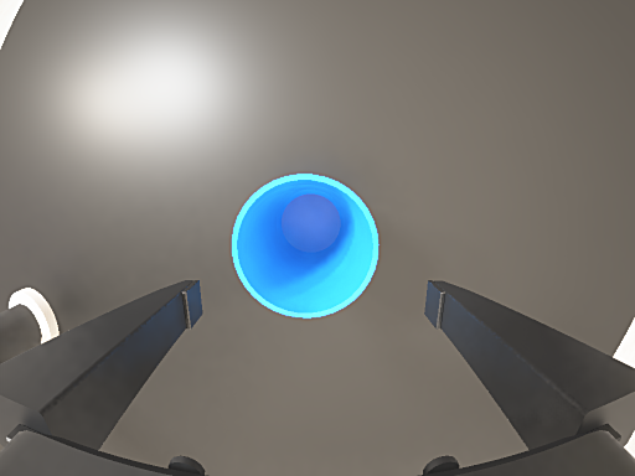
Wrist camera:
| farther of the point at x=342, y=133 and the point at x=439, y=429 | point at x=439, y=429 |
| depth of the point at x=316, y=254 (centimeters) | 28.0 |
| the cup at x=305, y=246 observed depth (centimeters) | 28.6 |
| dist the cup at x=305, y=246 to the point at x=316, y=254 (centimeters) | 1.4 |
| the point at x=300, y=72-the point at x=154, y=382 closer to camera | point at x=300, y=72 |
